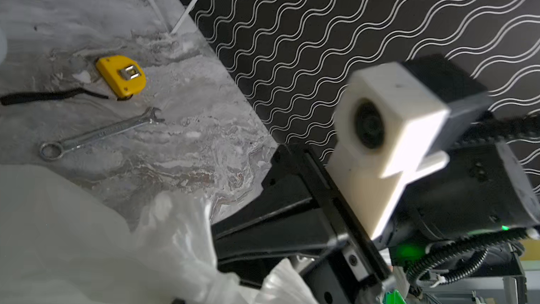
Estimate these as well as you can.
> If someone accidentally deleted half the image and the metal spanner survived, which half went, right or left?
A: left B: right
B
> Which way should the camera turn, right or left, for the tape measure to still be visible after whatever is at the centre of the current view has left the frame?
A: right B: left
B
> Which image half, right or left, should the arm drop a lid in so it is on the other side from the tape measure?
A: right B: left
A
